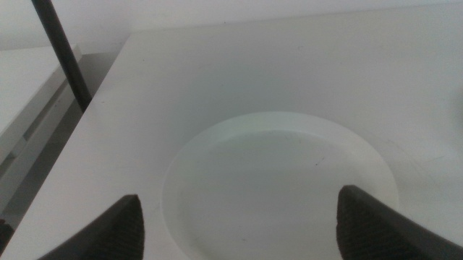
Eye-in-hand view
The separation between the fingertips and the dark rod at (73, 79) measures three hundred seventy-one millimetres.
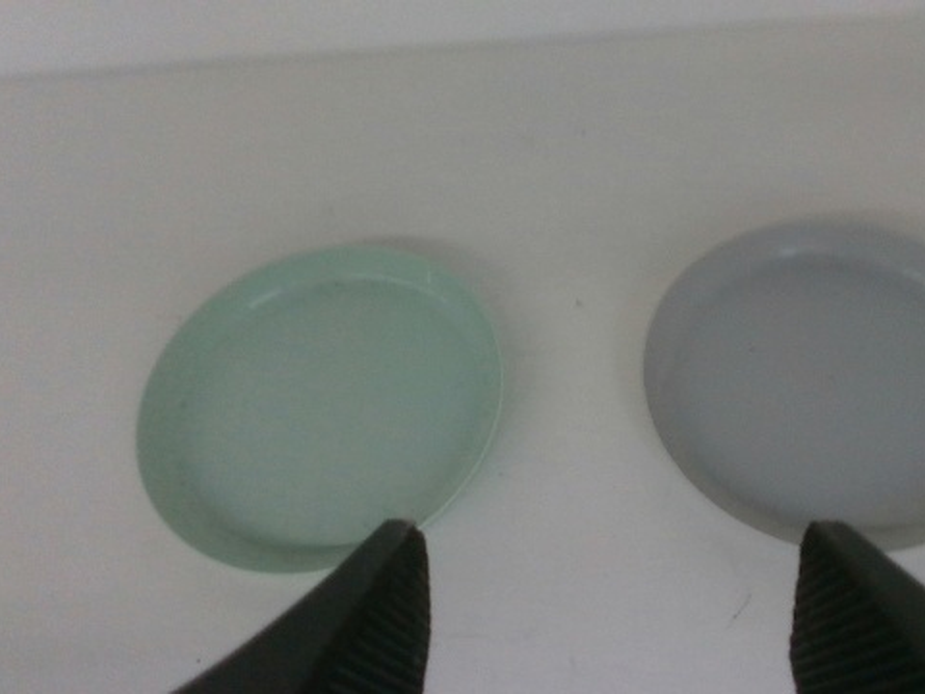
The separation between the fingertips and the mint green bowl at (324, 394) measures three hundred seventy millimetres.
